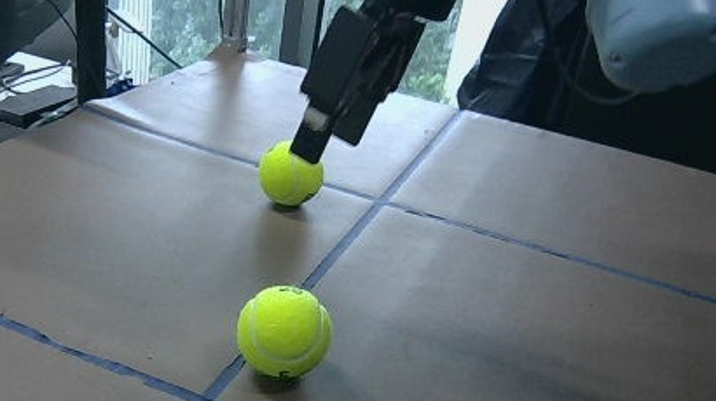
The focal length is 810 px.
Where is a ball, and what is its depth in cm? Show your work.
Location: (283, 321)
Edge pixels: (238, 332), (330, 332)
Size in the image = 330 - 238 = 92 px
Real size: about 6.6 cm
Depth = focal length * real size / size in the image = 810 * 6.6 / 92 = 58.1 cm
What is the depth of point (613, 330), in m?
0.720
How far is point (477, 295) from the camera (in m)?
0.741
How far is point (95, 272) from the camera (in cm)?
69.1
